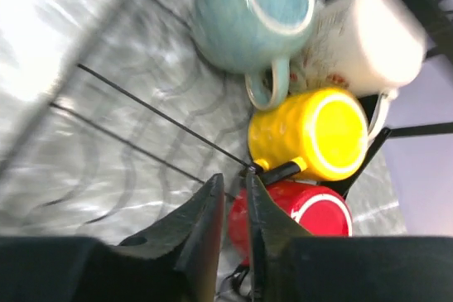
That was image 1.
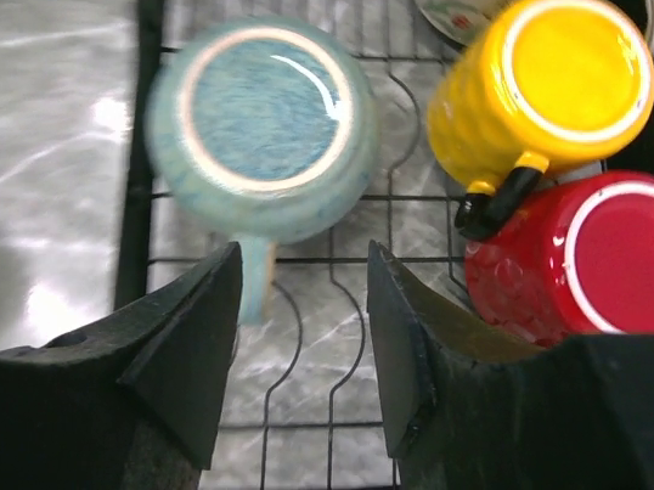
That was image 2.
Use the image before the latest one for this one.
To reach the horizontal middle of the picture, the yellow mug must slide left.
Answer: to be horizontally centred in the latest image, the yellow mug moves left.
